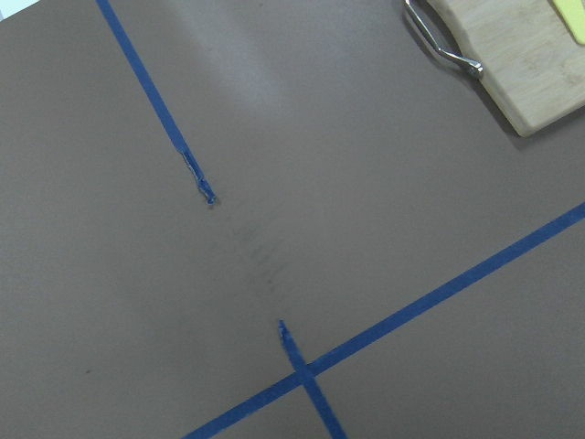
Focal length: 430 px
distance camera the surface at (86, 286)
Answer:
33.7 cm
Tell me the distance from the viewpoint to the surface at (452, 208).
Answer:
32.9 cm
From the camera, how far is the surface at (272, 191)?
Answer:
34.1 cm
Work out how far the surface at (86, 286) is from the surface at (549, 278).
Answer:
35.5 cm
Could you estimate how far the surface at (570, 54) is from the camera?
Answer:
32.9 cm
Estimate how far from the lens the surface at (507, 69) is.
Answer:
33.2 cm
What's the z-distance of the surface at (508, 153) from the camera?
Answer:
33.4 cm
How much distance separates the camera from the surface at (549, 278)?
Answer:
31.5 cm
